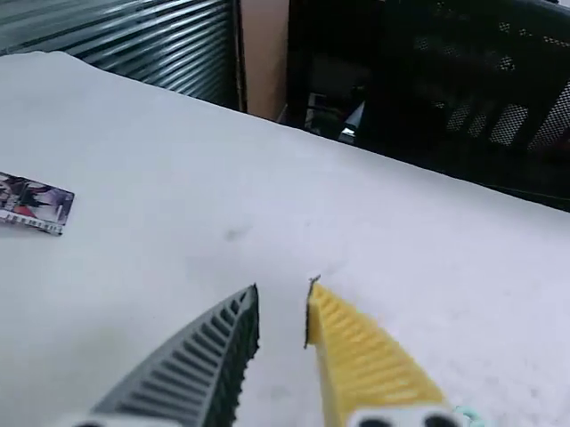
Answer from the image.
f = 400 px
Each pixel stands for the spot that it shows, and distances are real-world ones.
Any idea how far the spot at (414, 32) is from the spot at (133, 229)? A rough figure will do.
40 cm
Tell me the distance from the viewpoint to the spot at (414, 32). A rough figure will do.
49 cm
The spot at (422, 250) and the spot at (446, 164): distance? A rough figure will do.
29 cm
